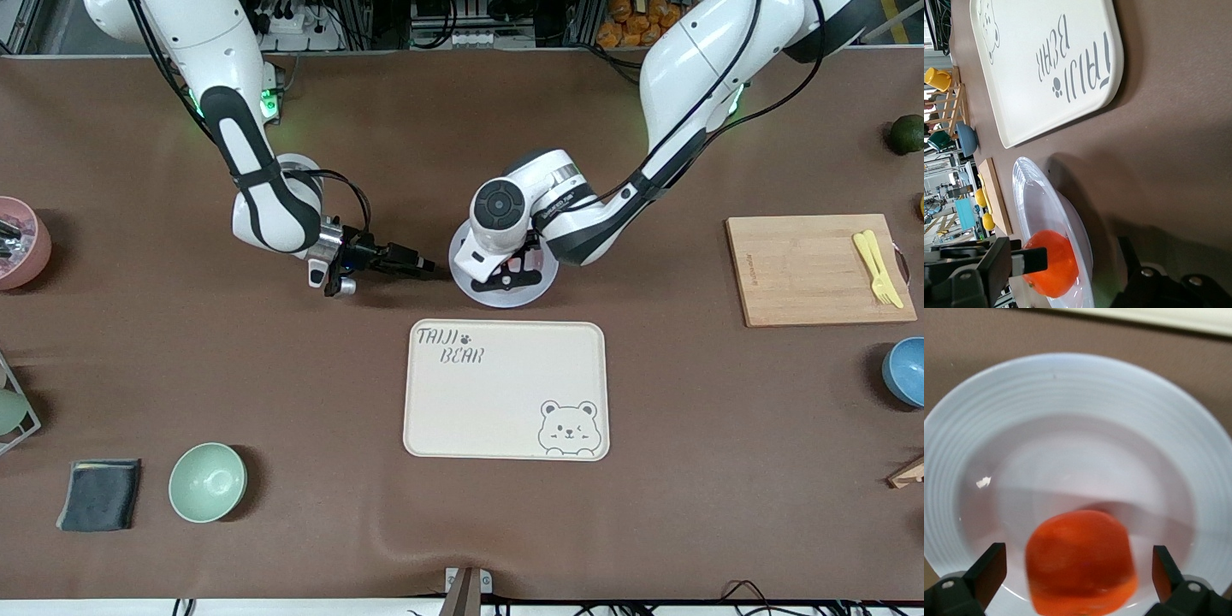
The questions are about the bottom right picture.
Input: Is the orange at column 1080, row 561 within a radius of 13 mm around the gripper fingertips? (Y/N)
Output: N
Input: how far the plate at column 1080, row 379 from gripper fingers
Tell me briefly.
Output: The plate at column 1080, row 379 sits 11.2 cm from the gripper's fingertips.
